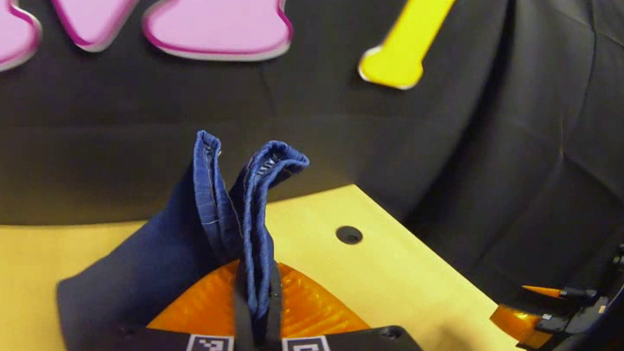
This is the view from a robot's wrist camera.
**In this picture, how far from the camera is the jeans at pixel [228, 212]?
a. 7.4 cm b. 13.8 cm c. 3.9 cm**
b.

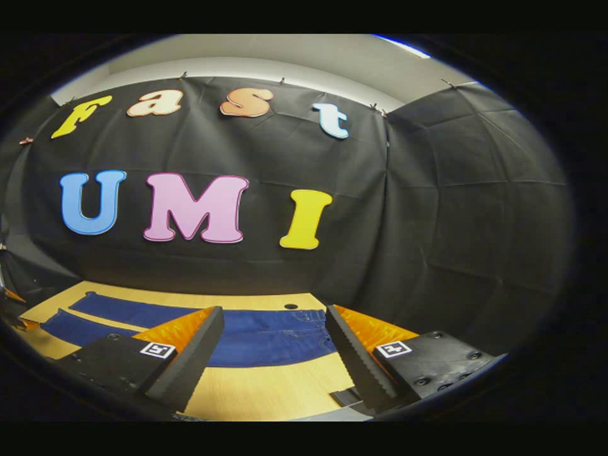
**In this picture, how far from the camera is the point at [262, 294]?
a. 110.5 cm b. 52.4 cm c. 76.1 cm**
c.

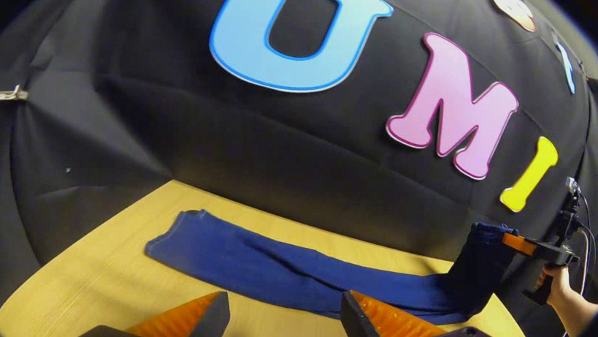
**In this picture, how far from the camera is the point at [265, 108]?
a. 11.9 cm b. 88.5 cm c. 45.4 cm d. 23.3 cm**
c.

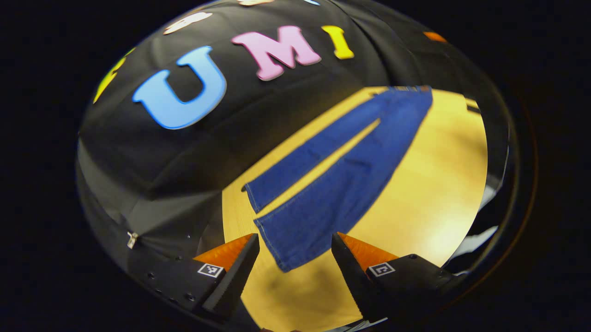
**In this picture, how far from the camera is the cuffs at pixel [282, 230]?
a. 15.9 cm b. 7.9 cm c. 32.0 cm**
c.

